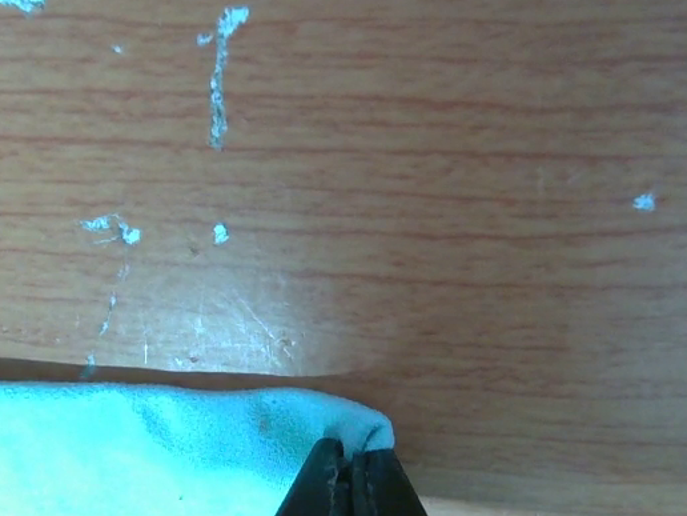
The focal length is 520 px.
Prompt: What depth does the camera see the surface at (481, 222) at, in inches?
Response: ~3.1 inches.

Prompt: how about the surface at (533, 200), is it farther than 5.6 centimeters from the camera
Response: Yes.

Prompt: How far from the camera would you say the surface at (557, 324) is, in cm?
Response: ~8.1 centimeters.

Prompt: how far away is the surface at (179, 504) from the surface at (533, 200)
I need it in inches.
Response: ~3.5 inches.

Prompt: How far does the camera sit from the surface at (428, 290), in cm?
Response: ~8.3 centimeters.

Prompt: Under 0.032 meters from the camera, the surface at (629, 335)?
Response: No.

